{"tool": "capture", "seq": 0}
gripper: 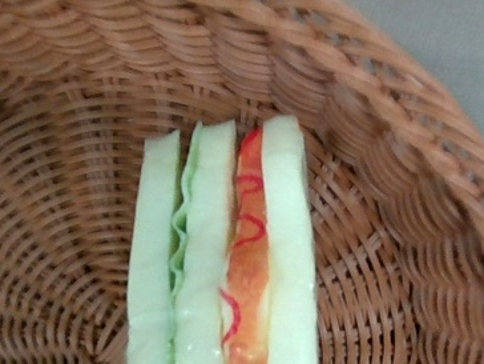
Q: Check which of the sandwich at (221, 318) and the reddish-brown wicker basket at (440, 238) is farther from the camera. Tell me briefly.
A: That's the reddish-brown wicker basket.
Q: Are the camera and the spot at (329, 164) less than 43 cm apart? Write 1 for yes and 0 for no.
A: 1
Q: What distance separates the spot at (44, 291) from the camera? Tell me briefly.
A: 21.1 cm from the camera.
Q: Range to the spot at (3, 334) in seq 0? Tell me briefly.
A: That's 21.8 cm.
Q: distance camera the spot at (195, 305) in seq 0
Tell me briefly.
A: It's roughly 13.0 cm from the lens.
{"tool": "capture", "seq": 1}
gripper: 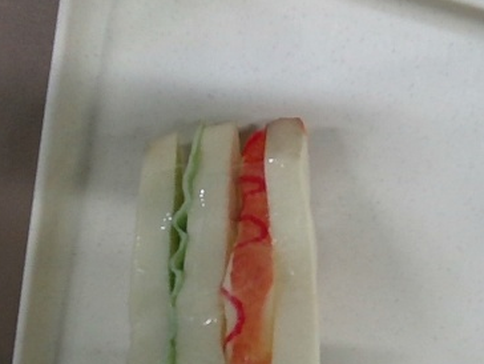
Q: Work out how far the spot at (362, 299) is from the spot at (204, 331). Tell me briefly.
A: 7.3 cm or so.
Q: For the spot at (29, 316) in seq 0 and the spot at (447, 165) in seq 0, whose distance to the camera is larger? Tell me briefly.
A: My answer is the spot at (29, 316) in seq 0.
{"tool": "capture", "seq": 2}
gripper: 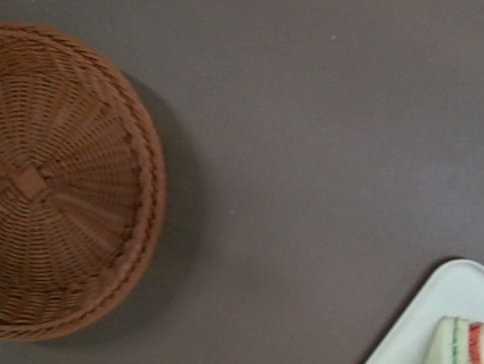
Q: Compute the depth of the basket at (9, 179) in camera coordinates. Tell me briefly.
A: 53.6 cm, roughly.
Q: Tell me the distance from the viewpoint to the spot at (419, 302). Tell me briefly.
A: 48.8 cm from the camera.
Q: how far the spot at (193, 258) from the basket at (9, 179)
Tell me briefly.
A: Somewhere around 19.6 cm.
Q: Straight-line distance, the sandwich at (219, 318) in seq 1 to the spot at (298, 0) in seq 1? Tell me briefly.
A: It's about 9.9 cm.
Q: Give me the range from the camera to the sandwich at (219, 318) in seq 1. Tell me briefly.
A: Approximately 12.6 cm.
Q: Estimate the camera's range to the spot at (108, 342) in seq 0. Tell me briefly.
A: About 21.2 cm.
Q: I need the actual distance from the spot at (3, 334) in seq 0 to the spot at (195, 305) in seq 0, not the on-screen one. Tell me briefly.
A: Looks like 12.6 cm.
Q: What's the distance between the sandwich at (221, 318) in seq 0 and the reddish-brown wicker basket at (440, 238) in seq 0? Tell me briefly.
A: Approximately 7.9 cm.
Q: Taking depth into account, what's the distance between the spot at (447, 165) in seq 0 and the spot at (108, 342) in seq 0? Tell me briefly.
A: Somewhere around 15.0 cm.
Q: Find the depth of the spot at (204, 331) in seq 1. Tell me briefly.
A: It's about 12.5 cm away.
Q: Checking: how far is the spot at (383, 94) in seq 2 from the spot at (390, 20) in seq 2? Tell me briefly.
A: It's about 6.9 cm.
